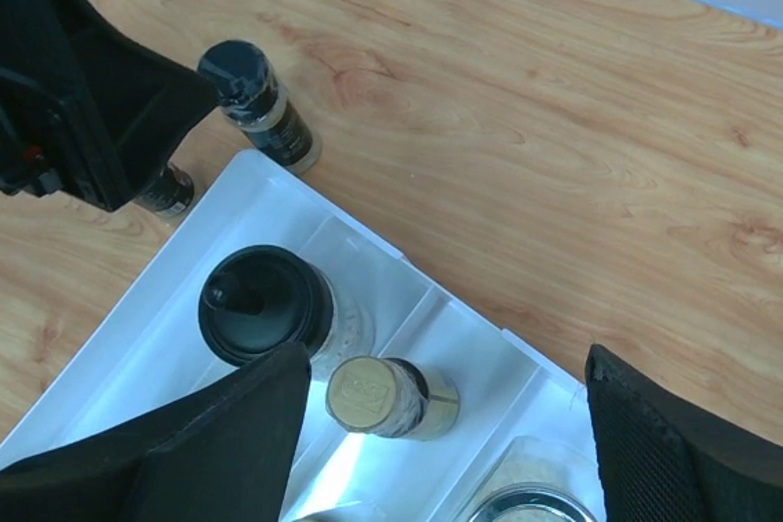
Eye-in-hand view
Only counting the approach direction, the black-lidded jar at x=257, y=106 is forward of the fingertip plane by twenty-one centimetres.
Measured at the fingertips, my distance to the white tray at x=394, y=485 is twenty-five centimetres.
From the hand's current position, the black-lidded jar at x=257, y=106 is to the left.
